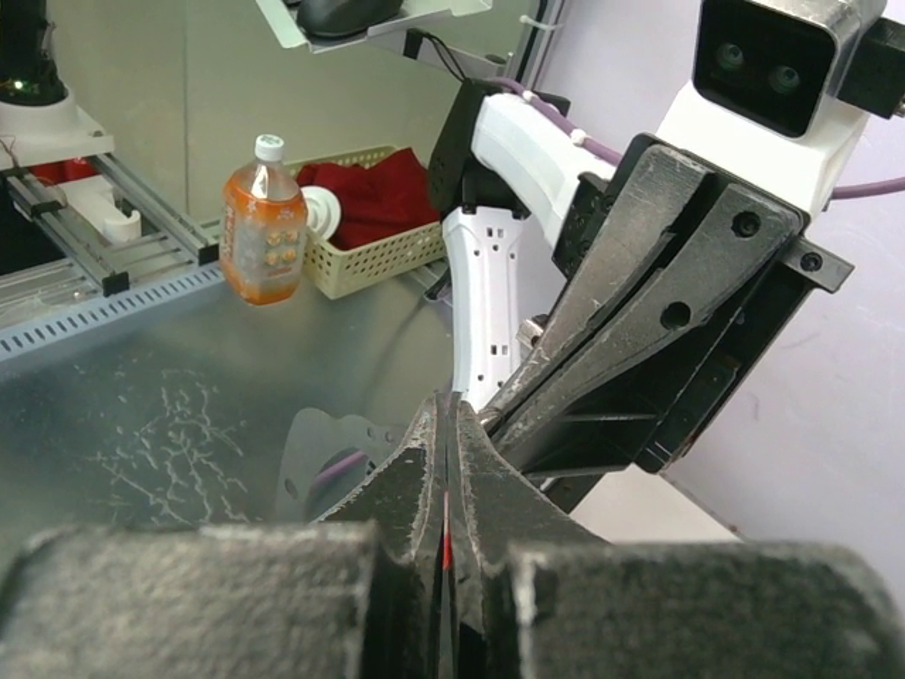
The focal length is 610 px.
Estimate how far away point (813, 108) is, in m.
0.173
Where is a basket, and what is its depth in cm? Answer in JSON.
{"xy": [341, 272], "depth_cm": 77.2}
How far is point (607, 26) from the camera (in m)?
0.640
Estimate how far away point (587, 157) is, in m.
0.389
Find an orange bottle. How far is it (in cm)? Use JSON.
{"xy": [262, 246], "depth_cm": 69.0}
